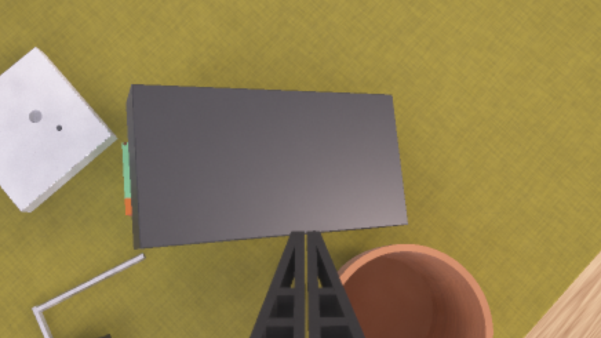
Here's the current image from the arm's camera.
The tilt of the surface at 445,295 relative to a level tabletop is 85°.
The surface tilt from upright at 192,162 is 67°.
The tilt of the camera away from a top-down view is 8°.
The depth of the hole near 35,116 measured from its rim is 0.5 cm.
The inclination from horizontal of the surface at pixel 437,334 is 84°.
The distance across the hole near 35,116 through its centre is 0.9 cm.
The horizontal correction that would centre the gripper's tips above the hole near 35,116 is 19.0 cm.
